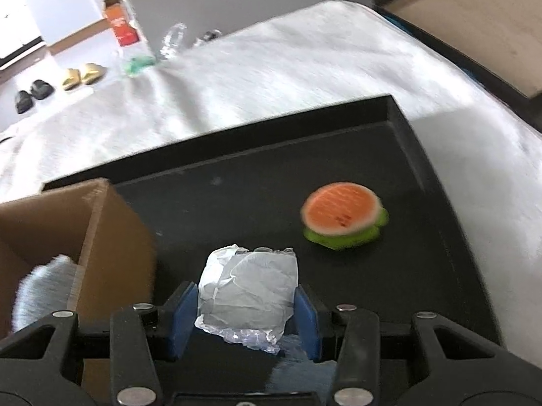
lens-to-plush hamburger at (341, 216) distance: 0.25 metres
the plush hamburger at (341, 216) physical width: 0.06 metres
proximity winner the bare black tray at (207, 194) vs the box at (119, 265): the box
